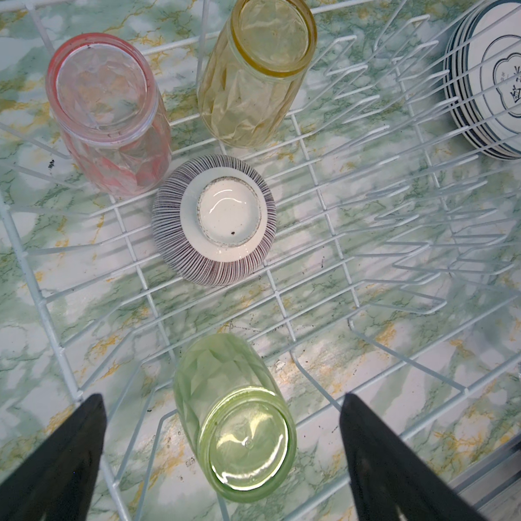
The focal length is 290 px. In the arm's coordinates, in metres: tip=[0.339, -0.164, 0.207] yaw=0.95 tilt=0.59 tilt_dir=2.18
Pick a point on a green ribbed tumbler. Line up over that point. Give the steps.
Green ribbed tumbler: at (236, 420)
Where the gripper would land: (173, 316)
Error right in the picture ≈ 0.031 m
Error up in the picture ≈ -0.045 m
Picture right, in the arm's axes = (cos(yaw), sin(yaw)) = (cos(0.95), sin(0.95)) = (0.582, 0.813)
Picture up, in the arm's axes = (-sin(yaw), cos(yaw)) = (-0.813, 0.582)
Move = error right × picture right + error up × picture up = 0.031 × (0.582, 0.813) + (-0.045) × (-0.813, 0.582) = (0.055, -0.001) m
Target = tip + move = (0.339, -0.164) + (0.055, -0.001) = (0.394, -0.165) m
Distance to move = √(0.055² + (-0.001)²) = 0.055 m
Lined up before moving (within 0.02 m)? 0.055 ≥ 0.02, so no
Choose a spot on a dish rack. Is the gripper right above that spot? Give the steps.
Dish rack: at (418, 226)
Where the gripper would land: (173, 316)
Error right in the picture ≈ 0.289 m
Error up in the picture ≈ 0.089 m
Picture right, in the arm's axes = (cos(yaw), sin(yaw)) = (cos(0.95), sin(0.95)) = (0.582, 0.813)
Picture up, in the arm's axes = (-sin(yaw), cos(yaw)) = (-0.813, 0.582)
Move = error right × picture right + error up × picture up = 0.289 × (0.582, 0.813) + 0.089 × (-0.813, 0.582) = (0.096, 0.287) m
Target = tip + move = (0.339, -0.164) + (0.096, 0.287) = (0.435, 0.123) m
Distance to move = √(0.096² + 0.287²) = 0.303 m
Lined up (within 0.02 m)? 0.303 ≥ 0.02, so no
